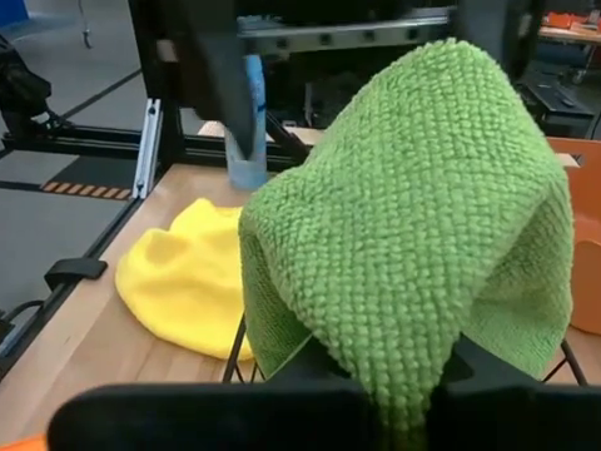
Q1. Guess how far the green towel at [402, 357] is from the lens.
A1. I'd estimate 0.062 metres.

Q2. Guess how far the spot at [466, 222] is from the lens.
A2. I'd estimate 0.071 metres.

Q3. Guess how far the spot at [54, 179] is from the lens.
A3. I'd estimate 2.132 metres.

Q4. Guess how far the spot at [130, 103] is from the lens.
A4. I'd estimate 2.959 metres.

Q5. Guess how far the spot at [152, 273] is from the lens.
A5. I'd estimate 0.426 metres.

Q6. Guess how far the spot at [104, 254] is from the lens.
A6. I'd estimate 0.502 metres.

